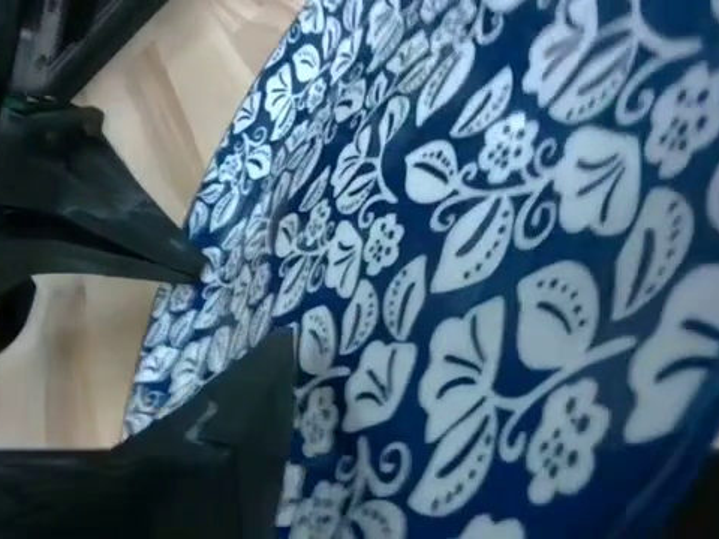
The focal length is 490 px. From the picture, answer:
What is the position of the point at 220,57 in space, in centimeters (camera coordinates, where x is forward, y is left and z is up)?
(28.2, 8.1, 12.4)

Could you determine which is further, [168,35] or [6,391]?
[168,35]

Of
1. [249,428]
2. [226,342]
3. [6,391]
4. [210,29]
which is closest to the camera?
[249,428]

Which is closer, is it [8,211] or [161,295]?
[8,211]

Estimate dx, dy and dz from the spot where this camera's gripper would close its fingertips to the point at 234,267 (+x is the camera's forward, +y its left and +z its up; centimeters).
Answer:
(6.7, 5.1, 1.9)

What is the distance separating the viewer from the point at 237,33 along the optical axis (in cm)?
28.3

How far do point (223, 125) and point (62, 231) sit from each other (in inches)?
3.97

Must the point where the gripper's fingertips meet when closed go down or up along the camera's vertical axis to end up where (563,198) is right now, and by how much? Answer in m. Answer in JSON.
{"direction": "up", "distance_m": 0.029}

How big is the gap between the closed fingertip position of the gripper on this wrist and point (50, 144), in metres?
0.142

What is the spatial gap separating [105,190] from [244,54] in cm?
13.0

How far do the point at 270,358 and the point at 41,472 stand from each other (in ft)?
0.177

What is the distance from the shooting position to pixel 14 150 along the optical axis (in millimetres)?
158

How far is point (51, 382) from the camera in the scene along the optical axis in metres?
0.232

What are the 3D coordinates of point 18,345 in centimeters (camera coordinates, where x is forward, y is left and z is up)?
(26.4, 19.1, -4.3)

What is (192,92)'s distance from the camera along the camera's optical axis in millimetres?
282

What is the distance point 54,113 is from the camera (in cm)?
17.2

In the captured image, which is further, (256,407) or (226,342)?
(226,342)

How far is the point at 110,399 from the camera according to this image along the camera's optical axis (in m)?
0.204

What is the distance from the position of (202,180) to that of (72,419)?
12.2 cm

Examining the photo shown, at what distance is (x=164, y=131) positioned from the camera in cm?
28.1

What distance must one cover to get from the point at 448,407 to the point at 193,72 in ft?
0.907

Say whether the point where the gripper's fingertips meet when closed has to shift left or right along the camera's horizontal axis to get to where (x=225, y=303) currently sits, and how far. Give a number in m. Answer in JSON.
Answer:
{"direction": "left", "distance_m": 0.053}

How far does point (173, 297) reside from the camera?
199mm

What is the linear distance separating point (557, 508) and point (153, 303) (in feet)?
0.609

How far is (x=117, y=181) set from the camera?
0.189m

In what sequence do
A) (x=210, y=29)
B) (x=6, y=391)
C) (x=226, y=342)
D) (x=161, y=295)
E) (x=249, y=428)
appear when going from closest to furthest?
(x=249, y=428) < (x=226, y=342) < (x=161, y=295) < (x=6, y=391) < (x=210, y=29)

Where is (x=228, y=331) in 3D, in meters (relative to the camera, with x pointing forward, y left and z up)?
(0.163, 0.044, -0.021)
